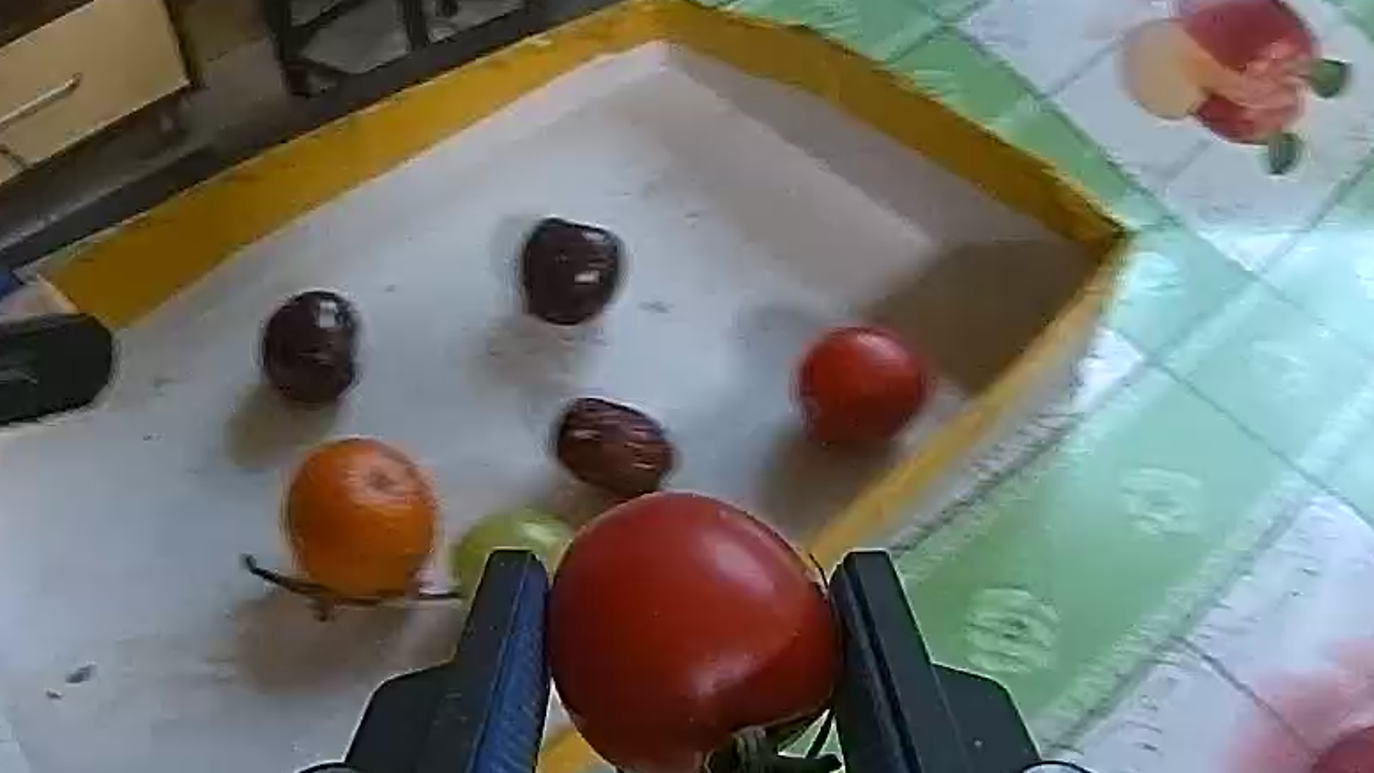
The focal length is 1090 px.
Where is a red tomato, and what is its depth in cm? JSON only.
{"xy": [694, 630], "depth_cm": 10.6}
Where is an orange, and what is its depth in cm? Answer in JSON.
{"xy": [359, 503], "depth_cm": 22.6}
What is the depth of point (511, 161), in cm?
34.8
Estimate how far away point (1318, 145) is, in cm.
34.2
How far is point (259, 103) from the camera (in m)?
1.749
